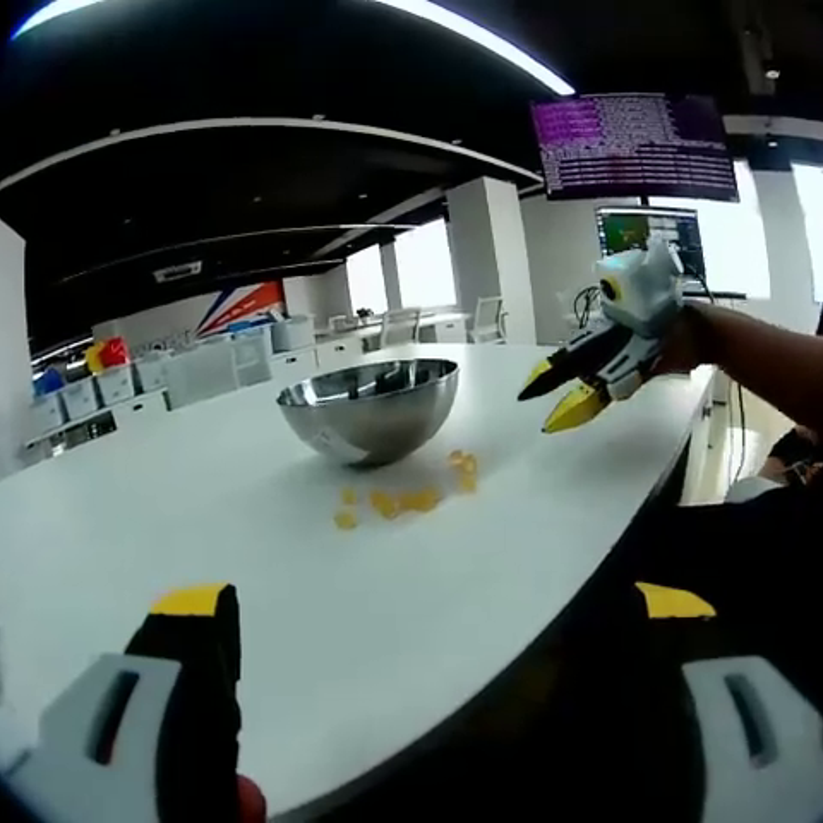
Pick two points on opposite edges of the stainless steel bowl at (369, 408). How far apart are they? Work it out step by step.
Physical size ≈ 16.1 cm
Edge pixels: (291, 429), (453, 399)
Size in pixels = sqrt((453 - 291)^2 + (429 - 399)^2) = 165 px
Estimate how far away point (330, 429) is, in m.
0.32
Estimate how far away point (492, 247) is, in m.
4.24
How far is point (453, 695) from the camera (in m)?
0.13
